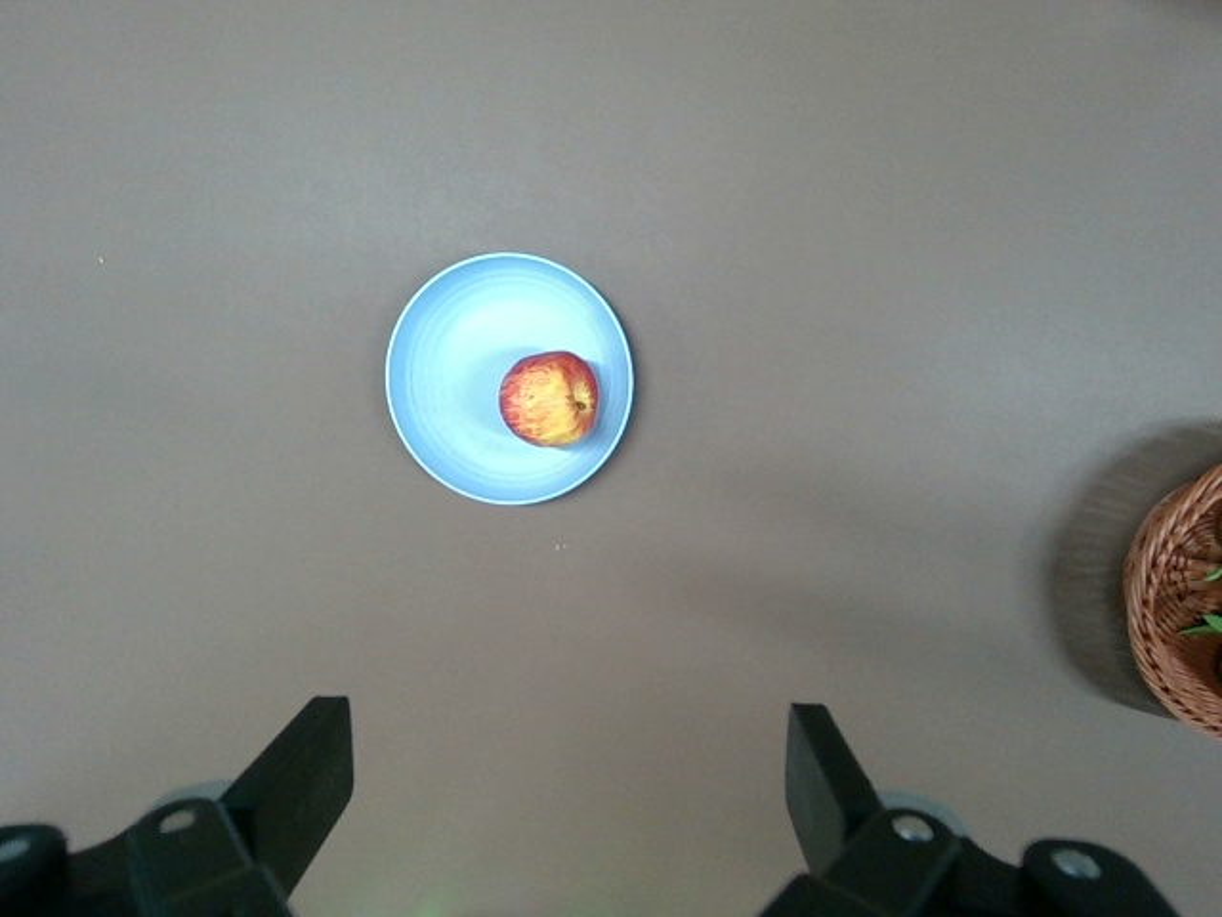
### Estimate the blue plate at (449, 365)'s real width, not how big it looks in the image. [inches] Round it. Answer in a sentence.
Width-wise, the blue plate at (449, 365) comes in at 8 in.

